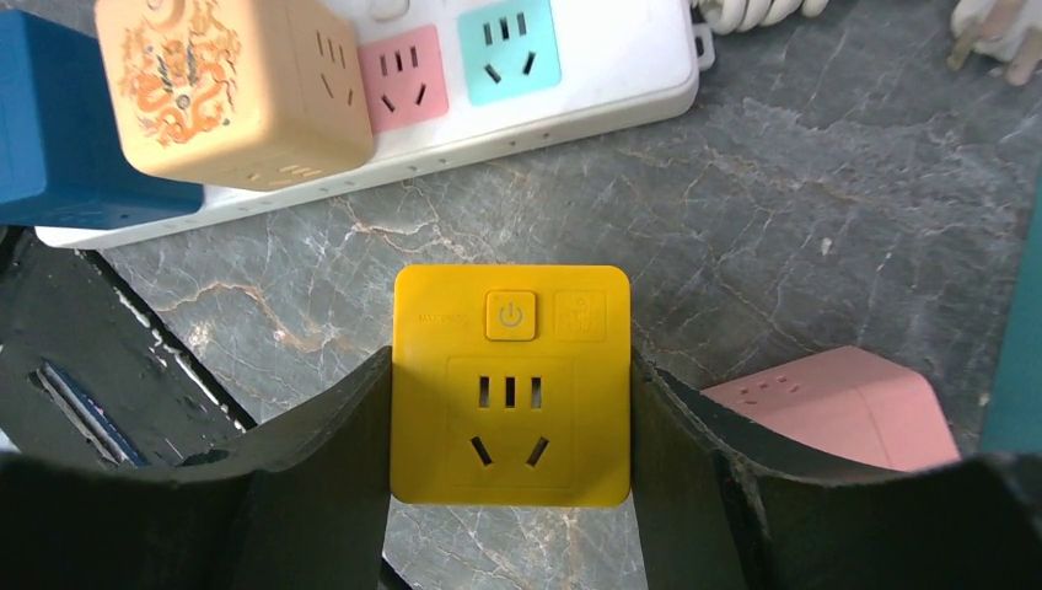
Operator: If you guide a person sharing the camera's view toward the blue cube located at (70, 183) by clock directions, with 12 straight ahead, is it closer to 3 o'clock or 9 o'clock?
Robot: 9 o'clock
Operator: If the image were wrongly displayed as its mirror image, which way would one look from the blue cube located at (70, 183) to find the yellow plug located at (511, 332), left or right?
Robot: left
Operator: If you index the photo as a matrix with rows counted from the top, does the white power strip sit in an earlier row than the blue cube located at (70, 183)?
Robot: yes
